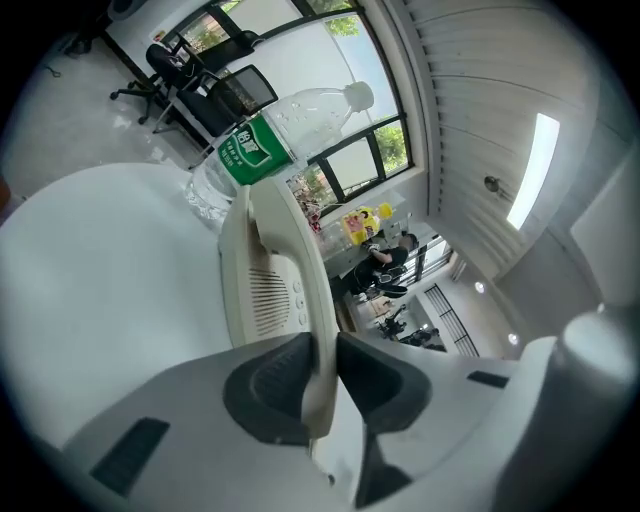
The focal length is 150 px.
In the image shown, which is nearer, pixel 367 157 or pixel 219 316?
pixel 219 316

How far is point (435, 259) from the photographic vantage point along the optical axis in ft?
18.141

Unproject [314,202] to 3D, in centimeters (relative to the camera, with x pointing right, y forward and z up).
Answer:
(-12.8, 246.2, 93.5)

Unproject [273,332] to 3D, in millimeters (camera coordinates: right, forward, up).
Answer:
(-41, 116, -63)

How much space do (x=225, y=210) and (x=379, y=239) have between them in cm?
267.4

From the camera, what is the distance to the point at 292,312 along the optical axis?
0.152 metres

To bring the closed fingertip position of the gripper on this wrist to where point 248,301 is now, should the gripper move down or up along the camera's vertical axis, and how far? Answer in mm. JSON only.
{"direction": "up", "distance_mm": 21}

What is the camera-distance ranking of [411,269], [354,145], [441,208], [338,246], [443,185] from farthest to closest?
[411,269] → [441,208] → [443,185] → [354,145] → [338,246]

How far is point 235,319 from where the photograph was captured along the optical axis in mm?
106

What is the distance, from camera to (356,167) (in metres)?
2.234

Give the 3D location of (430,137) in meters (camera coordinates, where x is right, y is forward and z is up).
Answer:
(1.647, 1.626, 1.829)

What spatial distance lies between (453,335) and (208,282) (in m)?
8.741

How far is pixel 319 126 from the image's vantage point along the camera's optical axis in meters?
0.118

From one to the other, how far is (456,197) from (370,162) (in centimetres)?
169.9

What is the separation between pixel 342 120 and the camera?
12.3cm

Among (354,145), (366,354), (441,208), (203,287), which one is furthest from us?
(441,208)

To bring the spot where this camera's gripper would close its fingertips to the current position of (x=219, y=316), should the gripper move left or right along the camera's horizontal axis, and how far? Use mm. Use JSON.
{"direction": "left", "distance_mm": 98}

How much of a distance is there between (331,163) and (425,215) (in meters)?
2.452

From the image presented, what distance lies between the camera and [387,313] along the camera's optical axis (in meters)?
5.481

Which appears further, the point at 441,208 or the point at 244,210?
the point at 441,208

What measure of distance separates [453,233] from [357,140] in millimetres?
2610

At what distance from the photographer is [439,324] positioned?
5.776 metres

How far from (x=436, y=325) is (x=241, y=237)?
859.2 centimetres

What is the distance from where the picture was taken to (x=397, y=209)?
211.6cm

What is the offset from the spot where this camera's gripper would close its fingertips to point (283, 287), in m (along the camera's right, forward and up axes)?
(-0.047, 0.038, 0.023)

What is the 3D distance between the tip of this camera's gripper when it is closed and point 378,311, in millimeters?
6324
